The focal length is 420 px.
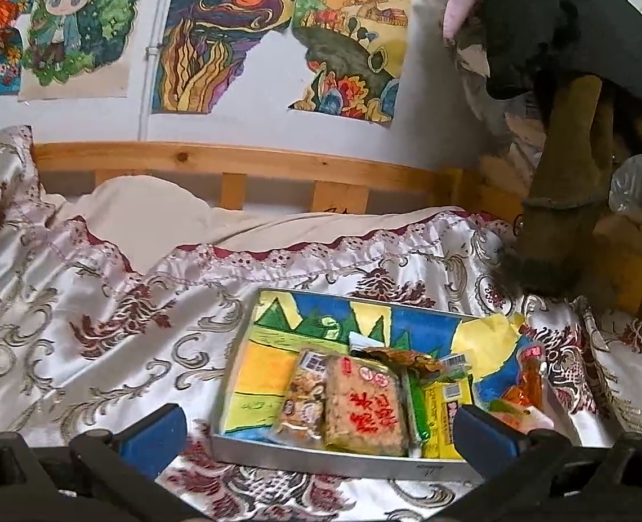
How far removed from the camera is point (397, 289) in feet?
2.156

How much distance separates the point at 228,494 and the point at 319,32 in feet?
2.854

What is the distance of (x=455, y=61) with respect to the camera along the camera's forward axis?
825mm

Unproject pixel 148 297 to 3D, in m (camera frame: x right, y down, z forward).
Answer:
(-0.239, 0.047, 0.544)

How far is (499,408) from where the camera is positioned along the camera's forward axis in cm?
37.7

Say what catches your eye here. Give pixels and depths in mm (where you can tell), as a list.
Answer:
- floral satin bedspread [36, 322]: 388 mm
- shallow metal tray [334, 461]: 316 mm
- wooden rail [233, 161]: 813 mm
- green-and-yellow packet [441, 412]: 369 mm
- clear mixed-snack bag [303, 403]

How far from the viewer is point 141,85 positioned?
763 mm

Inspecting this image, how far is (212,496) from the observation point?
287mm

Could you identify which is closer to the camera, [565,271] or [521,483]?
[521,483]

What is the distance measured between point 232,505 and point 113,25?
887mm

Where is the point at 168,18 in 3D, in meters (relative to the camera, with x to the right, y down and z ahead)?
(-0.313, -0.517, 0.728)

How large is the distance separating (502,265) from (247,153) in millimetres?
524

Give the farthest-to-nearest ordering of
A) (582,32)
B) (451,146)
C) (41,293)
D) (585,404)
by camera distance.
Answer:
(451,146), (582,32), (41,293), (585,404)

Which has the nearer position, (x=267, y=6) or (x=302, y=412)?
(x=302, y=412)

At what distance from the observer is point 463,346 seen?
527mm

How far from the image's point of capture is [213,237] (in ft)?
2.368

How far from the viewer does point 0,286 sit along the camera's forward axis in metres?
0.459

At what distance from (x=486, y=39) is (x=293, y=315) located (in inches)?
21.64
